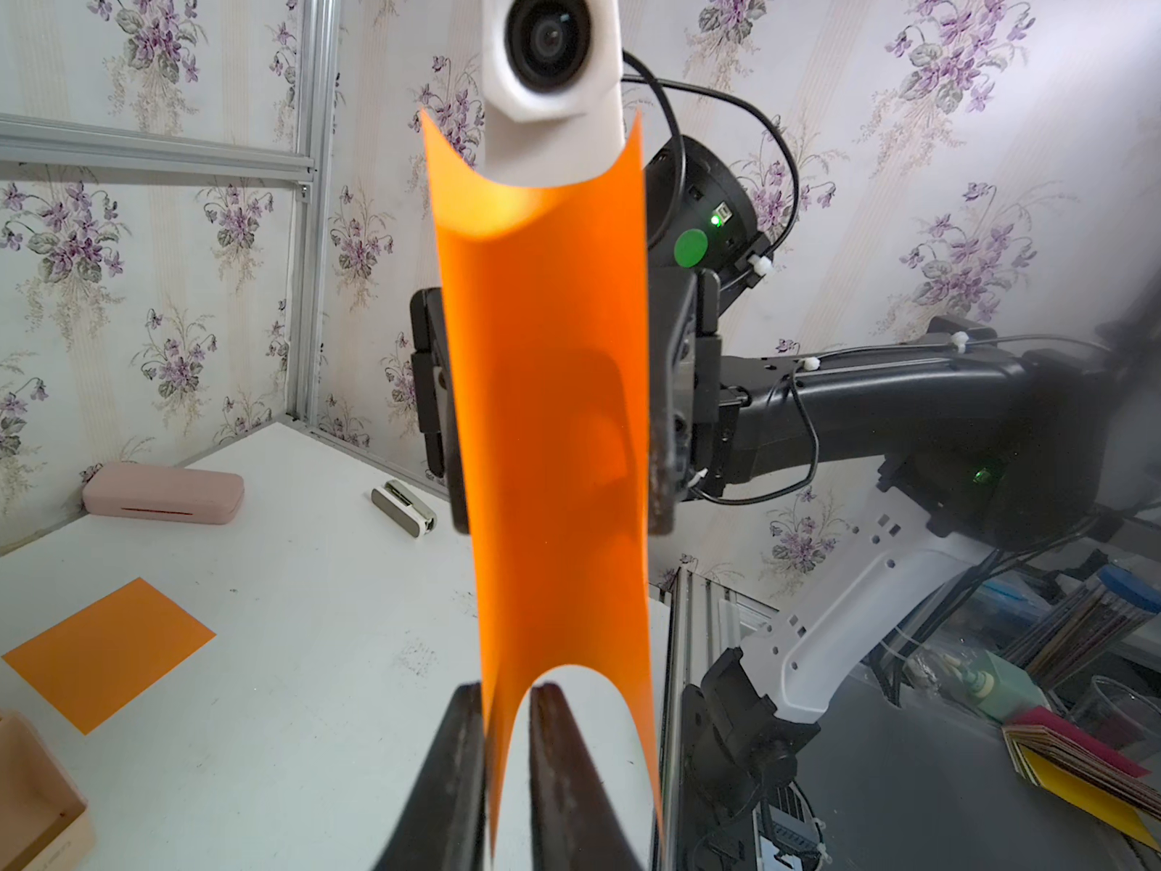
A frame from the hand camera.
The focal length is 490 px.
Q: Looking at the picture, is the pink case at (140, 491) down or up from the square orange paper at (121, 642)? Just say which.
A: Up
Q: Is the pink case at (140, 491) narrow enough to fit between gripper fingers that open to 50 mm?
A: No
